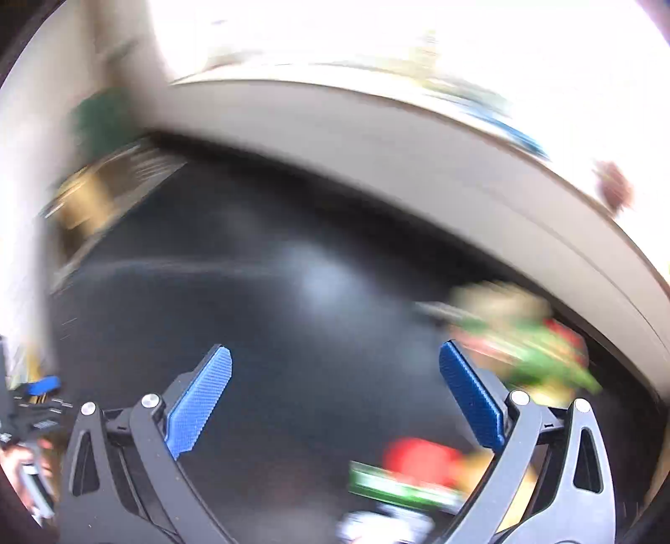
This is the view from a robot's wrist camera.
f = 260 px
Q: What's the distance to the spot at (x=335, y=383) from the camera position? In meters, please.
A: Around 0.252 m
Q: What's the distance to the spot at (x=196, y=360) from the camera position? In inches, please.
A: Around 10.2 in
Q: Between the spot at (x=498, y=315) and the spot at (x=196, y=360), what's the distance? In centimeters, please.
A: Around 34.2 cm
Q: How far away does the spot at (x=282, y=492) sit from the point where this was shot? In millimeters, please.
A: Around 189 mm
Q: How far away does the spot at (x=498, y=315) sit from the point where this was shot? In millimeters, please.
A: Around 231 mm
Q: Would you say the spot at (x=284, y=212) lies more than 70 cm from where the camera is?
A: No
